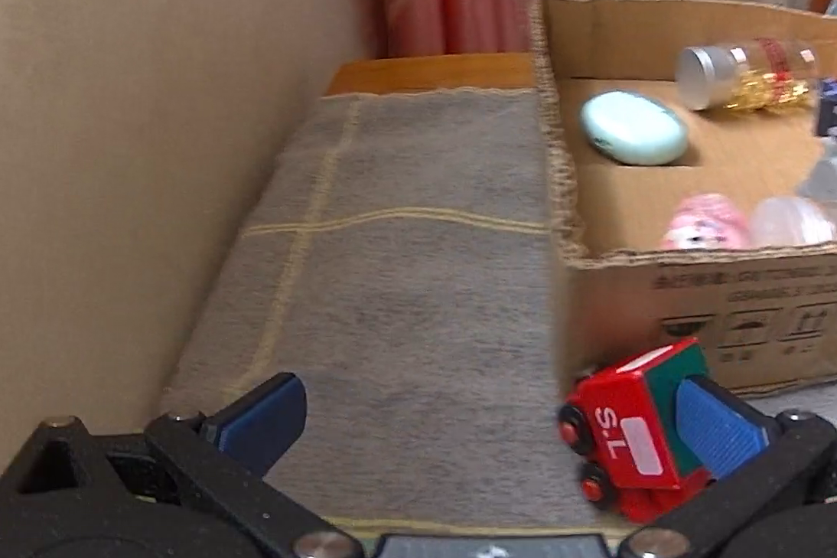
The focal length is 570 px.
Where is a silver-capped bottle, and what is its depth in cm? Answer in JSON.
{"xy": [743, 75], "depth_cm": 31.2}
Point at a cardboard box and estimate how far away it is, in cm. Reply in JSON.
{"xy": [804, 312], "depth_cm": 17.0}
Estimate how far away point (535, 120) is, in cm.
34.9
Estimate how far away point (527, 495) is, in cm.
18.3
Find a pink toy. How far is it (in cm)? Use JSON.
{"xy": [705, 220], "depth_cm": 21.4}
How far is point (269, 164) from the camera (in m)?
0.36
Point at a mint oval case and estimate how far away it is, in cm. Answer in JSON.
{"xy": [633, 128], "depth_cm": 28.2}
